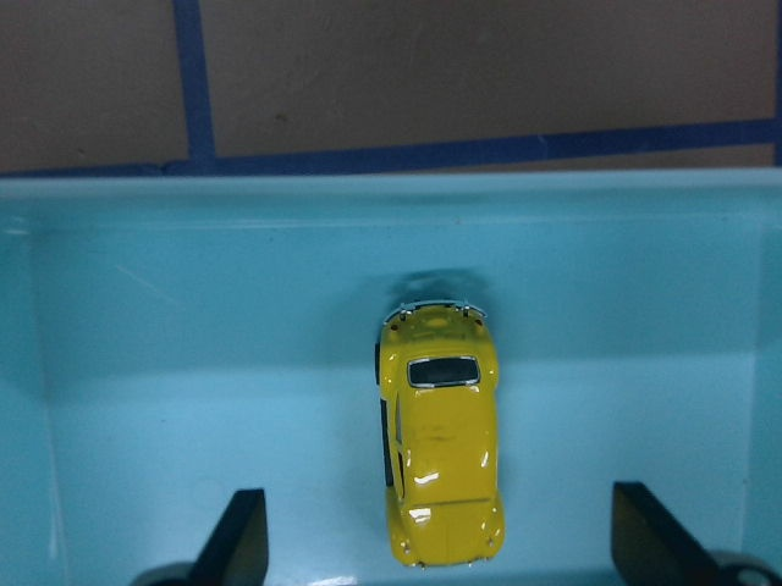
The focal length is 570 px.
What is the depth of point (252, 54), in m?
0.22
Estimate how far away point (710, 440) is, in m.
0.25
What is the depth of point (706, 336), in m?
0.24
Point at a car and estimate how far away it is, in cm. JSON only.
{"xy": [435, 354], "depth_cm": 19.7}
